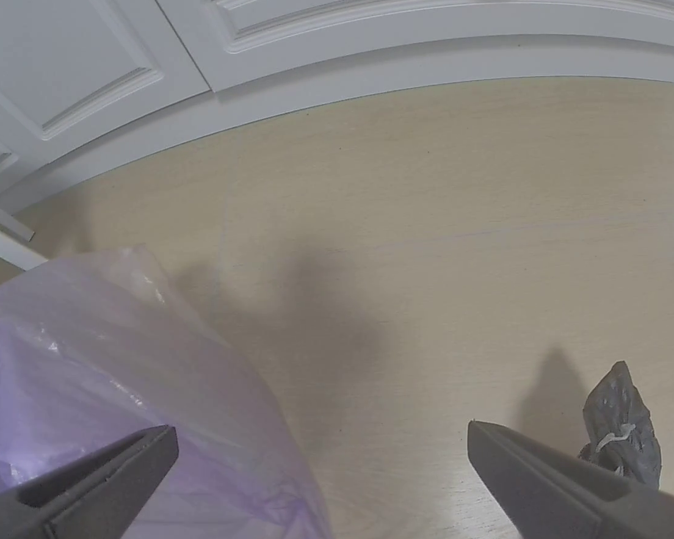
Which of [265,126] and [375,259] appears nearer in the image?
[375,259]

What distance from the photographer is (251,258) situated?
37.0 centimetres

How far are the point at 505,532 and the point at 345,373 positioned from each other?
0.208 m

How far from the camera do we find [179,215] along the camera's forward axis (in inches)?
16.91

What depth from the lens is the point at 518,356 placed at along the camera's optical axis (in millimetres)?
266

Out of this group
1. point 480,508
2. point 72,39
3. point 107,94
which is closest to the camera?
point 480,508

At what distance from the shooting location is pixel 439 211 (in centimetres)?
34.5

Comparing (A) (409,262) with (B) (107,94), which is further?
(B) (107,94)

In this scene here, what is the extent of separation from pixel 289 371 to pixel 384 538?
18.0 cm

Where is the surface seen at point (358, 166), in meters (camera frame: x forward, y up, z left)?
(0.393, 0.130, -0.029)

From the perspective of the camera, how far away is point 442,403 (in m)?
0.265

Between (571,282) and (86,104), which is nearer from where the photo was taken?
(571,282)

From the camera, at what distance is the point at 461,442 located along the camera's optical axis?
0.813 feet

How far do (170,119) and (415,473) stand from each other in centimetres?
57.9

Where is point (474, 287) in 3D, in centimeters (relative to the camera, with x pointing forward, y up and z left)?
(30.2, -1.8, -13.6)

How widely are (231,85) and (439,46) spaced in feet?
0.951

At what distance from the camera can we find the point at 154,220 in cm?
43.9

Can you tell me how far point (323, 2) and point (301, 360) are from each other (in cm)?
40.2

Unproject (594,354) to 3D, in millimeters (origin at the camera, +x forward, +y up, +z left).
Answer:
(249, -79, -246)

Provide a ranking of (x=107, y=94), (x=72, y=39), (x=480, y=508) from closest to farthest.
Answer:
(x=480, y=508)
(x=72, y=39)
(x=107, y=94)

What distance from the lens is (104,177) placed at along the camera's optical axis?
0.529 metres

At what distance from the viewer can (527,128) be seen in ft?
1.206

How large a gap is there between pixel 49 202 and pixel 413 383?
830 mm
